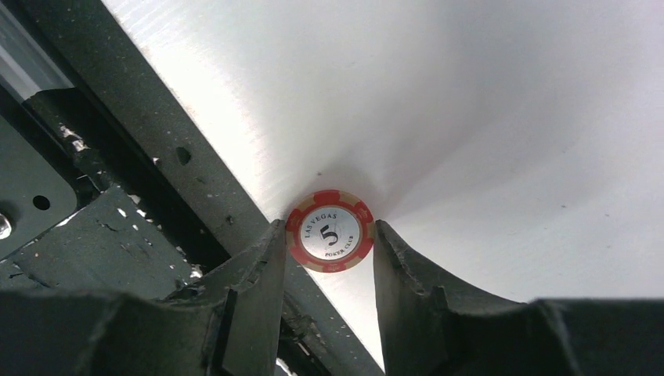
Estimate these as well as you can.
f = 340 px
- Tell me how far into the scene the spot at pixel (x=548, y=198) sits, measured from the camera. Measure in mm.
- approximately 158 millimetres
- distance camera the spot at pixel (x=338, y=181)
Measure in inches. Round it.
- approximately 6 inches
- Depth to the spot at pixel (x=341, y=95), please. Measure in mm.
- approximately 136 millimetres
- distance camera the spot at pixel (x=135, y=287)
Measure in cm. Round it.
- approximately 16 centimetres
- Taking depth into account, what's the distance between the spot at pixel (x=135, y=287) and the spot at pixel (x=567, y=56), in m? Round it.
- approximately 0.22 metres
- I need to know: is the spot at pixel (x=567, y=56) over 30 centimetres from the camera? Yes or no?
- no
